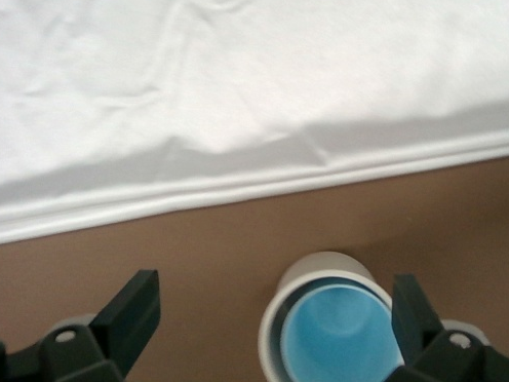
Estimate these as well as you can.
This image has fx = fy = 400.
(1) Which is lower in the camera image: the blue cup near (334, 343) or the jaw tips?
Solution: The blue cup near (334, 343).
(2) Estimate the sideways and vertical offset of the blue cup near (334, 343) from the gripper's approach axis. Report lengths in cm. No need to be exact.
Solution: 3 cm to the right and 9 cm down.
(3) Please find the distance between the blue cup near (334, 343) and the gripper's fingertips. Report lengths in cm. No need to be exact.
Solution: 14 cm.
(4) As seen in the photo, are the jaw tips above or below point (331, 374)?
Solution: Above.
